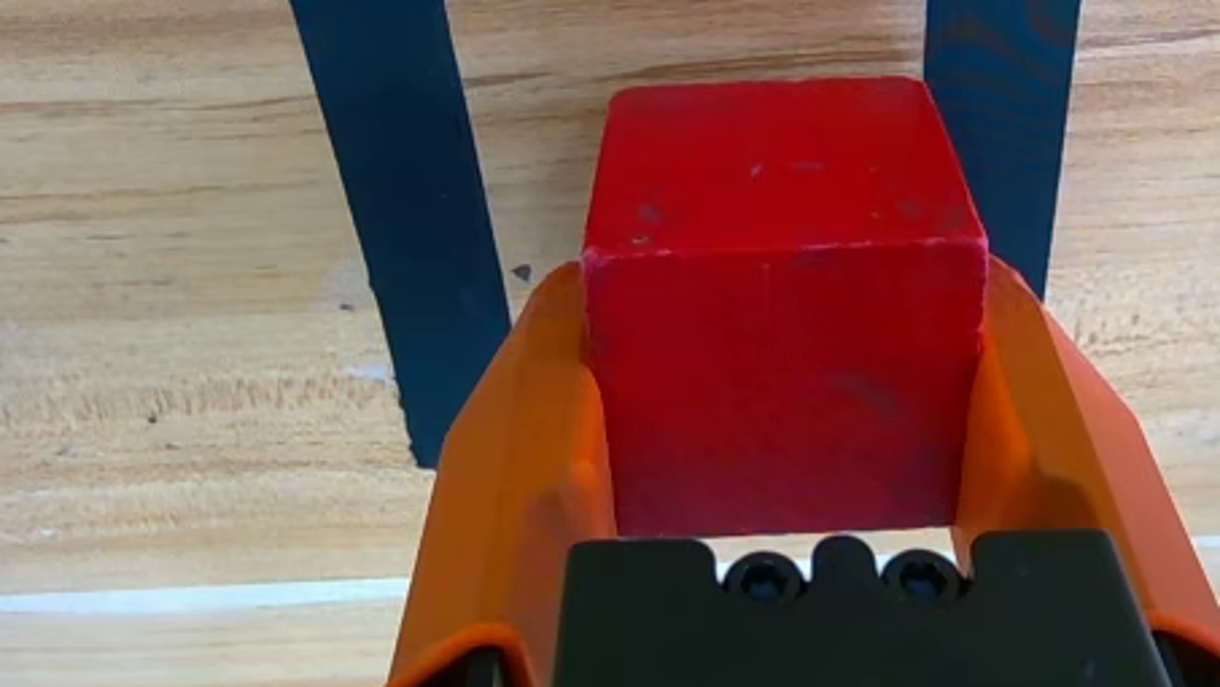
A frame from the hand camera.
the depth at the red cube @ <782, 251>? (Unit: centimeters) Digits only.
10.3
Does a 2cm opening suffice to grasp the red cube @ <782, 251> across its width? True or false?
false
